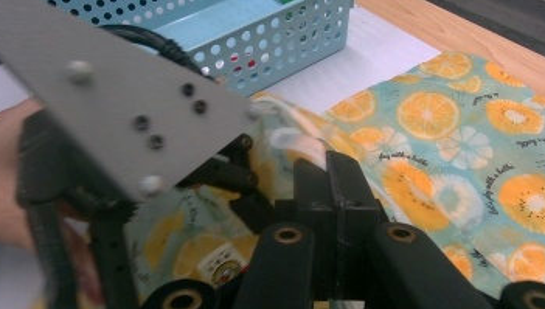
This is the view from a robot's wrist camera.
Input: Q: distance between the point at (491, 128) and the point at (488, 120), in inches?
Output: 0.3 in or so.
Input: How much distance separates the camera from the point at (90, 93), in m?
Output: The depth is 0.105 m.
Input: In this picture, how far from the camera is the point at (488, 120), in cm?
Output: 27.4 cm, roughly.
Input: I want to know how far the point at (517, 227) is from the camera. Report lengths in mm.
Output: Roughly 224 mm.
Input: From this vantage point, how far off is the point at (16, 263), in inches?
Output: I'd say 10.6 in.
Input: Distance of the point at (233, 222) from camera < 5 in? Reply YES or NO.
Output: NO
